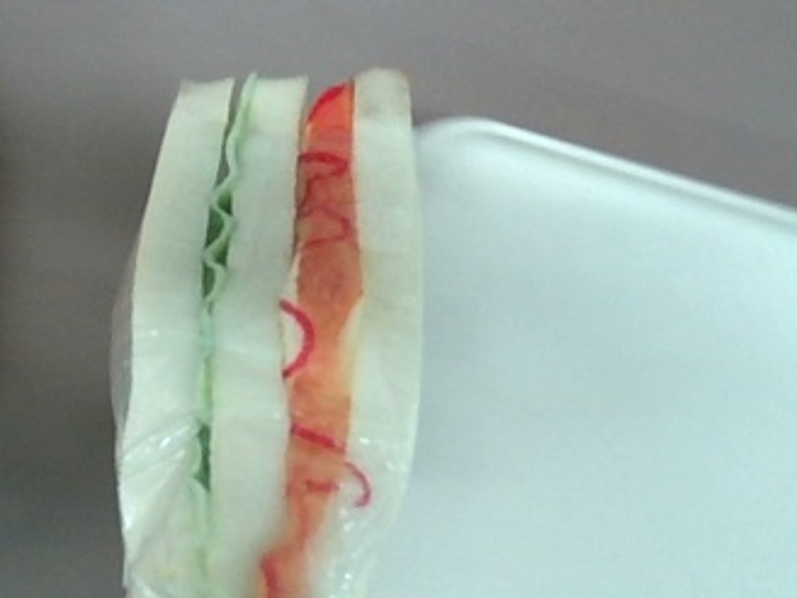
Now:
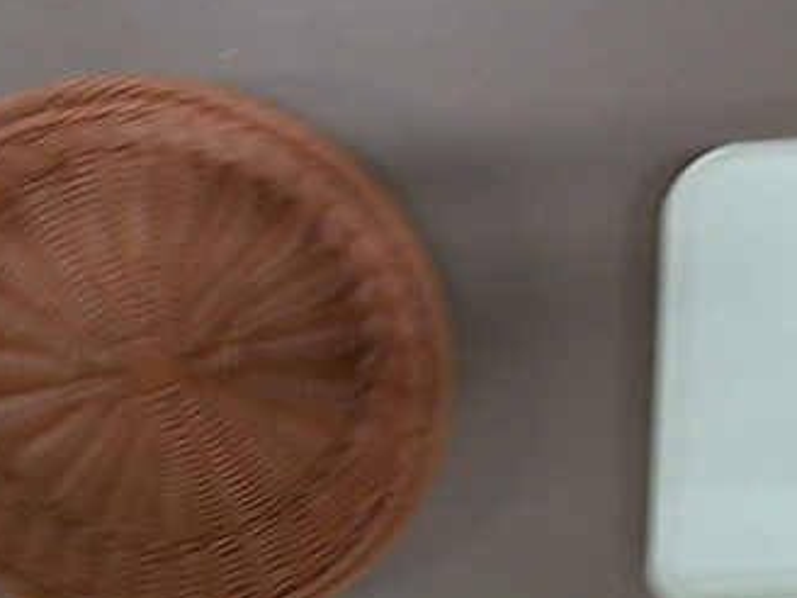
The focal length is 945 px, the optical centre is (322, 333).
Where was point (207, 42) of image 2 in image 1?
out of view
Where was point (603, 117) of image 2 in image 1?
[315, 9]
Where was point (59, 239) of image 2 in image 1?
out of view
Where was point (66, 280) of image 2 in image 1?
out of view
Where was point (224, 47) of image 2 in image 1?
out of view
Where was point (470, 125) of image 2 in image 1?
out of view
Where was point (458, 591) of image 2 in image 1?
out of view
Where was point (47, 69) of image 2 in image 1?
out of view
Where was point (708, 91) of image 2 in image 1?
[485, 26]
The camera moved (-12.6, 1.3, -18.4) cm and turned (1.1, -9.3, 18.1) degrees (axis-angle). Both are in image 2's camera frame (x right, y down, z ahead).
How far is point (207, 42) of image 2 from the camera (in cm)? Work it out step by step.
Match in image 1: out of view, so can't triangulate
Estimated depth: about 45.8 cm
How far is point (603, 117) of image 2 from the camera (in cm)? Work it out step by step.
Match in image 1: (315, 9)
Lens distortion: small
Without the rotation = (315, 9) rotated by (-1.1, 9.3, -18.1) degrees = (369, 22)
Disparity in x = 369 - 603 = -234 px
Pixels from centre = 369 - 322 = 47 px
Depth = (focal length * move right - pixels from centre * move ahead) / disparity = (945 * (-12.6) - 47 * (-18.4)) / (-234) = (-11907 - (-864.8)) / (-234) = -11042.2 / (-234) = 47.2 cm
